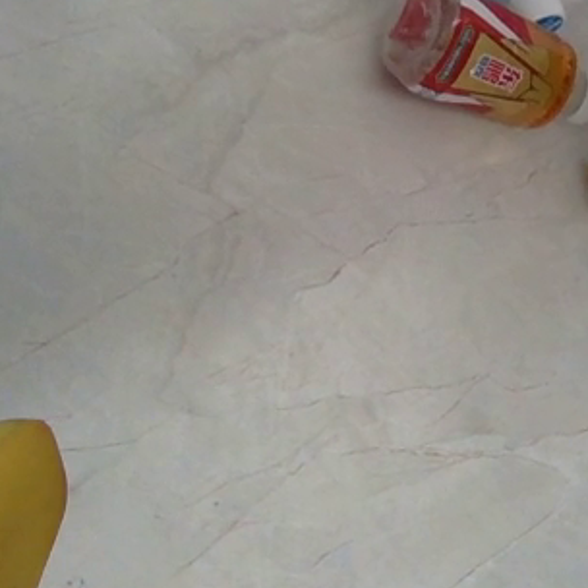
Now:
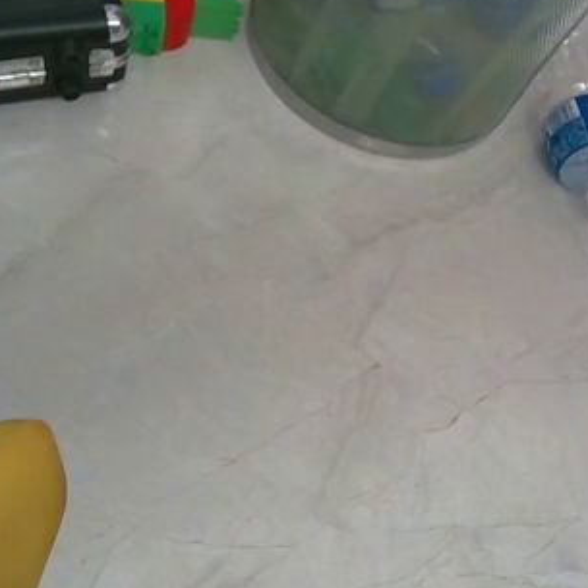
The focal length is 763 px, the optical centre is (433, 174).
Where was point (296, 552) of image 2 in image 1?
[137, 448]
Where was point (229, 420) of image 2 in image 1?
[35, 293]
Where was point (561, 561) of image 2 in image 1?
[469, 424]
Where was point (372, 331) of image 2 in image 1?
[228, 171]
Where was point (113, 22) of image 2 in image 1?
out of view
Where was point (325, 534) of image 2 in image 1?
[175, 423]
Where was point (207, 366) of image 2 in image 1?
[1, 226]
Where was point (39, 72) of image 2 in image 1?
out of view
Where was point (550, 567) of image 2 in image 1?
[455, 432]
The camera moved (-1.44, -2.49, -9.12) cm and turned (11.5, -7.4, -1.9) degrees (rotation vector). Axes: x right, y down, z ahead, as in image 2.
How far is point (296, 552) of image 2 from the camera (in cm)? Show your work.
In image 1: (137, 448)
Lens distortion: small
With the camera's turn undone = (137, 448) rotated by (-11.5, 7.4, 1.9) degrees = (212, 611)
Parallax in x = 212 - 296 = -84 px
Pixels from centre = 212 - 433 = -221 px
Depth = (focal length · move right - pixels from centre · move ahead) / parallax = (763 · (-1.44) - (-221) · (-9.12)) / (-84) = (-1098.72 - 2015.52) / (-84) = -3114.24 / (-84) = 37.1 cm
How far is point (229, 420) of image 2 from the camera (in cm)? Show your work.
In image 1: (35, 293)
Lens distortion: small
With the camera's turn undone = (35, 293) rotated by (-11.5, 7.4, 1.9) degrees = (131, 433)
Parallax in x = 131 - 229 = -98 px
Pixels from centre = 131 - 433 = -302 px
Depth = (focal length · move right - pixels from centre · move ahead) / parallax = (763 · (-1.44) - (-302) · (-9.12)) / (-98) = (-1098.72 - 2754.24) / (-98) = -3852.96 / (-98) = 39.3 cm
